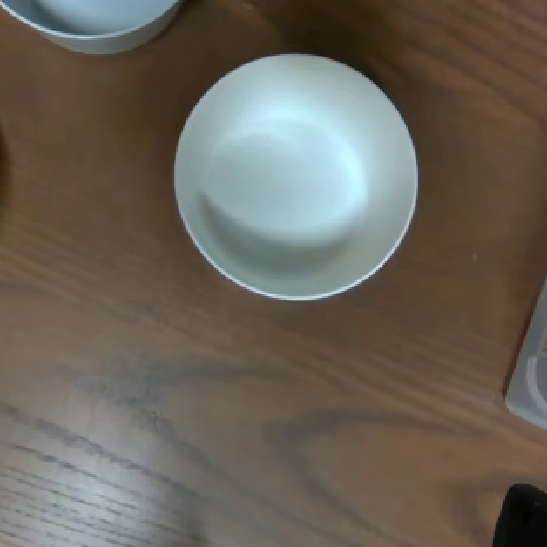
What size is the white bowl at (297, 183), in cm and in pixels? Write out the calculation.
Physical span ≈ 12.0 cm
Opposite edges: (296, 54), (296, 298)
Span in the image = 298 − 54 = 244 px
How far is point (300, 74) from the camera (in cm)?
28.3
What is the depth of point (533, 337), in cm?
31.7
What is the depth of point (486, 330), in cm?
32.8
